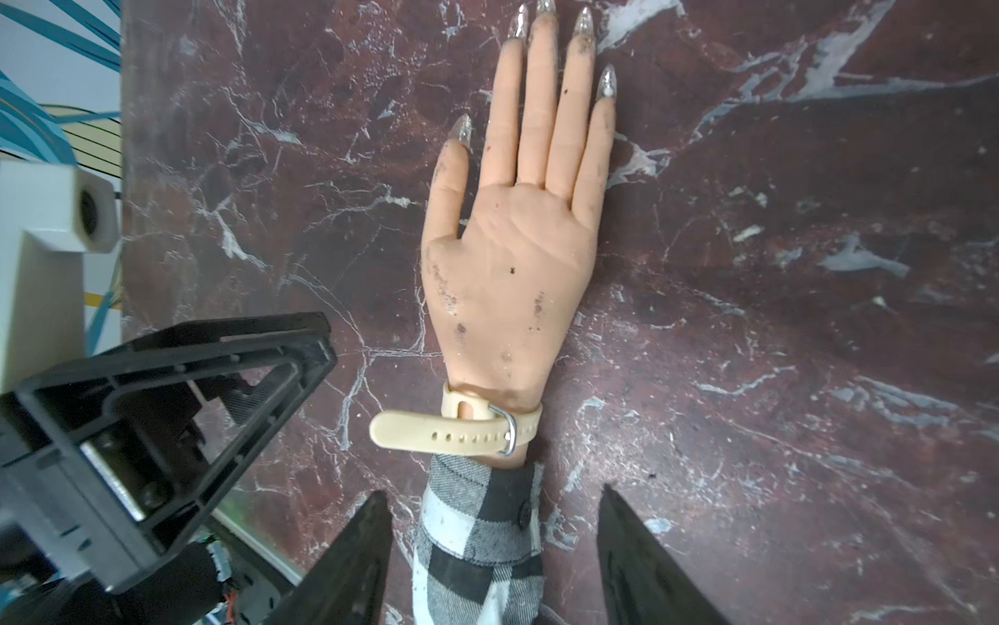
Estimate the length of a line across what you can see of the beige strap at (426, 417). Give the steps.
True span ≈ 5.7 cm
Opposite edges: (379, 413), (508, 425)
Apparent span = √((508 - 379)² + (425 - 413)²) = 130 px
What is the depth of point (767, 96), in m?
0.149
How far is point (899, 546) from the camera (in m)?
0.140
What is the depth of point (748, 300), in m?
0.156
